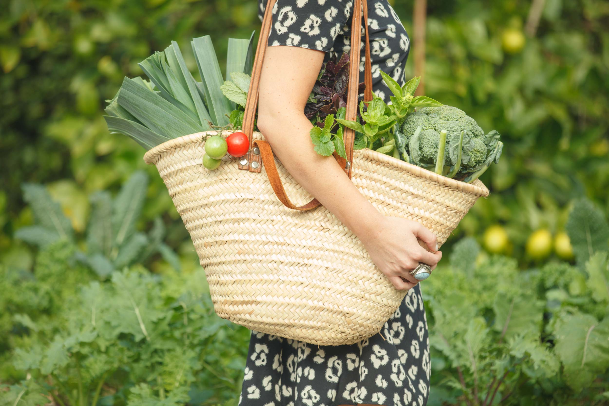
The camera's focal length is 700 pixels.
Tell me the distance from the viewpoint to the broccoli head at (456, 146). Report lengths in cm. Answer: 94.6cm
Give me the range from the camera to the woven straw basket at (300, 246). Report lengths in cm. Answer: 96.8cm
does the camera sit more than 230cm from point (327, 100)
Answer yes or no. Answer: No
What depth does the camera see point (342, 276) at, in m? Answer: 0.963m
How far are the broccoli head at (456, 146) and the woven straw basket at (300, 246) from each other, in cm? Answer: 25.1cm
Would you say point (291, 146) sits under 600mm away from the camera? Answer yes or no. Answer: No
